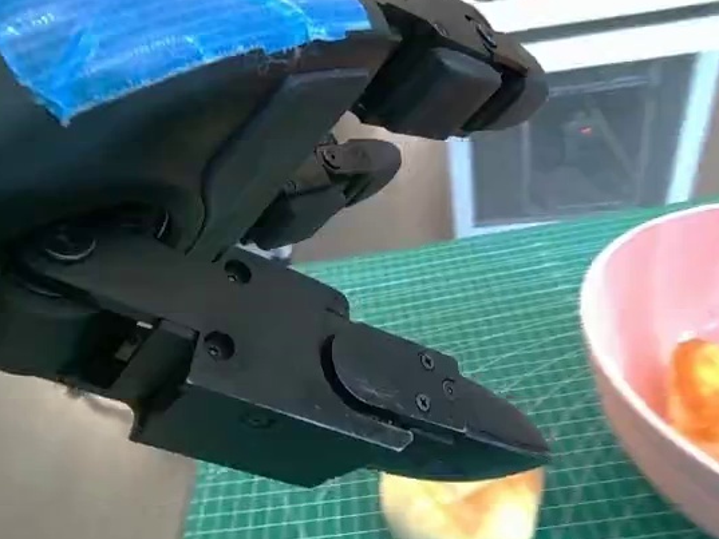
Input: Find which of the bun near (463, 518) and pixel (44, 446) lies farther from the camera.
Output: pixel (44, 446)
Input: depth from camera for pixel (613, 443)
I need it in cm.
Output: ~28.1 centimeters
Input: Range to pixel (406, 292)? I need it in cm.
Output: ~40.7 centimeters
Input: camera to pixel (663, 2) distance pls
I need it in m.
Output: ~0.872 meters
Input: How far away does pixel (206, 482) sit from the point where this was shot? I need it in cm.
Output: ~30.0 centimeters
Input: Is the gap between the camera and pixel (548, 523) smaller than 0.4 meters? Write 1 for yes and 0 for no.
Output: 1
